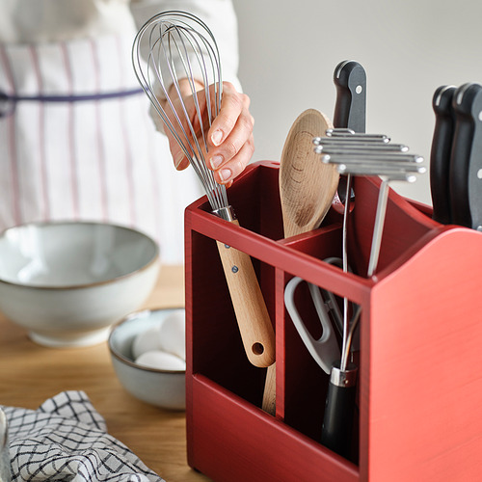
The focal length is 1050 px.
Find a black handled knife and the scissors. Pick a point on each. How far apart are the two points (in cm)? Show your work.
Black handled knife: at (441, 152), depth ≈ 77.3 cm
Scissors: at (325, 316), depth ≈ 79.3 cm
Offset in the image plane ≈ 14.9 cm
Depth offset = 79.3 - 77.3 = 2.0 cm
Straight-line distance = √(offset in the image plane² + depth offset²) = √(14.9² + 2.0²) = 15.0 cm
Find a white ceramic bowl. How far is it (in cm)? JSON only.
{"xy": [144, 375], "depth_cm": 97.7}
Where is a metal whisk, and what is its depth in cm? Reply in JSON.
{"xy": [190, 132], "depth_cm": 101.2}
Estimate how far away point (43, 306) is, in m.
1.086
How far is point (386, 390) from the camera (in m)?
0.734
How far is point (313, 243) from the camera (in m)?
0.809
